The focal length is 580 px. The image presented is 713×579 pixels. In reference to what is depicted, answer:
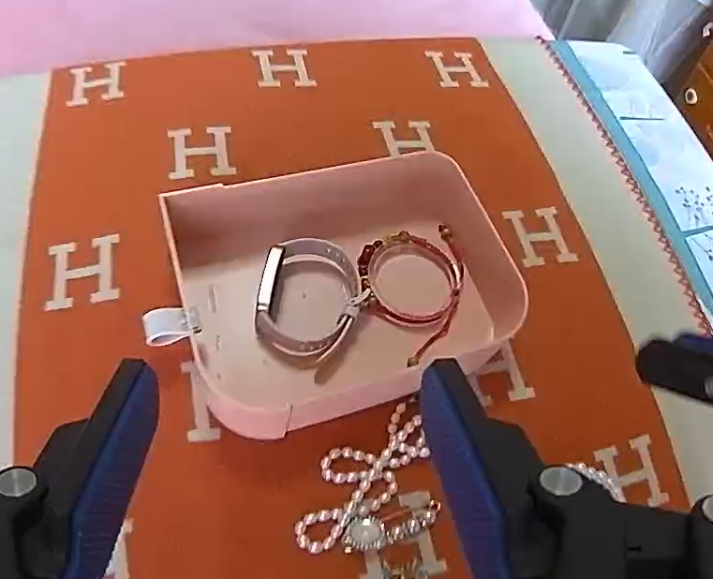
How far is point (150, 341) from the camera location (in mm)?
272

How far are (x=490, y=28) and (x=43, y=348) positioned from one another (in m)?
0.678

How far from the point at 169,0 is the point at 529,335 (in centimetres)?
61.2

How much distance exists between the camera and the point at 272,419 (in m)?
0.255

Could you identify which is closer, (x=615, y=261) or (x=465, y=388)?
(x=465, y=388)

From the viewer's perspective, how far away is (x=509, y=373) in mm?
326

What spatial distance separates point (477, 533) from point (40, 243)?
1.043 ft

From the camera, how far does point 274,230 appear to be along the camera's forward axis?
0.335 meters

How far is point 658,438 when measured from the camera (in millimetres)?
318

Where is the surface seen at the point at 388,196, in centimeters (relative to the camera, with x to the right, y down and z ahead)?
(2.0, -5.7, 35.1)

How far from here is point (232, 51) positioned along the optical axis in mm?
426

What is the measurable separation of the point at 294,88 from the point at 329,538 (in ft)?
1.031

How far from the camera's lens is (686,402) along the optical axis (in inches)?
13.10

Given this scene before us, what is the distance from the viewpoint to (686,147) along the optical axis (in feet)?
1.537

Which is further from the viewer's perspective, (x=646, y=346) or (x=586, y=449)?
(x=586, y=449)

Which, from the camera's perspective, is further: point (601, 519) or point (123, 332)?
point (123, 332)

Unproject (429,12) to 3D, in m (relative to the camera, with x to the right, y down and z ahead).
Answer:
(0.106, -0.367, 0.709)

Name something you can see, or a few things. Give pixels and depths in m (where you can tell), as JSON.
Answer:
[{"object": "grey watch band", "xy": [298, 294]}, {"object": "pearl necklace", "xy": [363, 496]}, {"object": "orange H-pattern cloth", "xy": [111, 186], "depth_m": 0.344}, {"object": "red bead bracelet", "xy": [412, 280]}, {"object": "pink tray", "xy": [504, 271], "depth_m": 0.316}]
